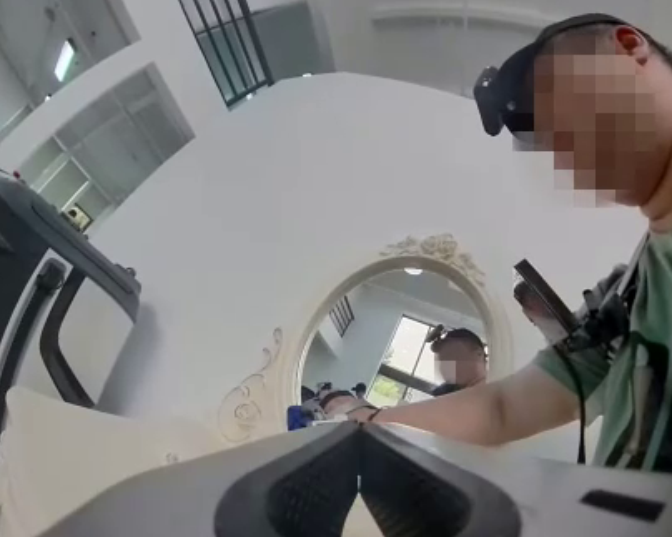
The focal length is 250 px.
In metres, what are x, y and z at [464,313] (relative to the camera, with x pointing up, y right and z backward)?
(-0.115, 0.342, -0.608)

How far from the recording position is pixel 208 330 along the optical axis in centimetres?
74.1

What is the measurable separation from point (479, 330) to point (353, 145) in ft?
3.48

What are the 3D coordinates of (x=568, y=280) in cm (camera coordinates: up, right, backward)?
(-1.6, 67.9, -56.9)

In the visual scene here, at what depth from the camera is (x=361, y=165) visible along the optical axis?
3.591 feet

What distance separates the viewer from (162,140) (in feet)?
7.84

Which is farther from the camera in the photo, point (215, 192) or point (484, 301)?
point (215, 192)

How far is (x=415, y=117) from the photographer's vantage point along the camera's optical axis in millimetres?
1328

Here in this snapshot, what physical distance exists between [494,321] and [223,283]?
0.84 meters

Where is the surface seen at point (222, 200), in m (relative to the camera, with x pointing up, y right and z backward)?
(0.346, -0.566, -1.200)

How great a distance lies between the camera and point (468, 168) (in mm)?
945

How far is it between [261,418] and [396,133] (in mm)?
1368

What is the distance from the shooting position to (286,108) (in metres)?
1.87

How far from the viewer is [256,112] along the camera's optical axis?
2024 mm

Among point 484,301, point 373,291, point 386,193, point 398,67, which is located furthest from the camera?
point 398,67

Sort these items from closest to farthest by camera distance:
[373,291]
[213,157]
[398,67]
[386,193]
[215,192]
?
[373,291], [386,193], [215,192], [213,157], [398,67]

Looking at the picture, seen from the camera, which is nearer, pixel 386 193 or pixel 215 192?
pixel 386 193

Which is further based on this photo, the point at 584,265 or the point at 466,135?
the point at 466,135

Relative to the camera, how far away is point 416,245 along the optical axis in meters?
0.71

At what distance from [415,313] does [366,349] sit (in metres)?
0.17

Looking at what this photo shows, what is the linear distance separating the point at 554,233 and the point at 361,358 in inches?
29.94

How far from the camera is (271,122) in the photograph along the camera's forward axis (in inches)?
68.31

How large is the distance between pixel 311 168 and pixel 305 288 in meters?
0.68
